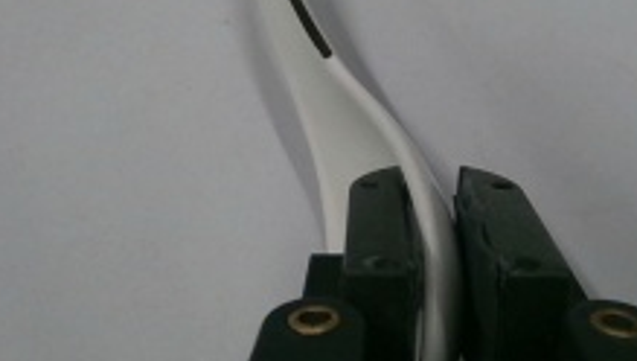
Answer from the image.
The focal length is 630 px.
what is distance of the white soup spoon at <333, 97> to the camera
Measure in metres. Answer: It's roughly 0.126 metres from the lens.
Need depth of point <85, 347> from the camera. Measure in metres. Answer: About 0.122 metres from the camera.
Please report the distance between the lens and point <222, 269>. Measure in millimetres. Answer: The depth is 125 millimetres.
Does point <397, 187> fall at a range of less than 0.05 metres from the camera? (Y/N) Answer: N.
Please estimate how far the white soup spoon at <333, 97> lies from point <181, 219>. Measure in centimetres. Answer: Somewhere around 3.9 centimetres.
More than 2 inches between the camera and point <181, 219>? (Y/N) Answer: Y.
